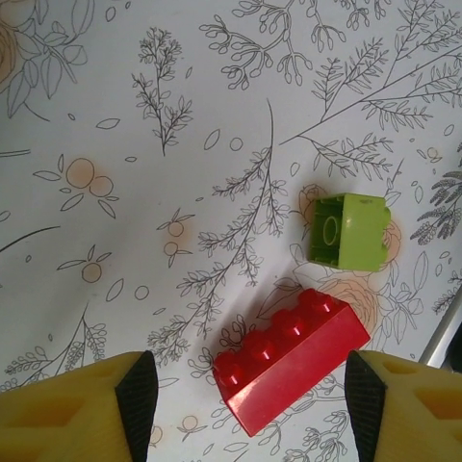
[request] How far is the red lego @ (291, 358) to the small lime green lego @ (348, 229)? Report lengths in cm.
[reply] 5.7 centimeters
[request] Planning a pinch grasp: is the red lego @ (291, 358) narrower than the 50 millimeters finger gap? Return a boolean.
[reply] true
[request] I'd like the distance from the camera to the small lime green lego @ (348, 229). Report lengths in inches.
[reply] 6.0 inches
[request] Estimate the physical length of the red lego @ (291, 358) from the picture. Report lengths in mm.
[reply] 63 millimeters
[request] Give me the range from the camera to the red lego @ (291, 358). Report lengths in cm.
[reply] 14.9 centimeters
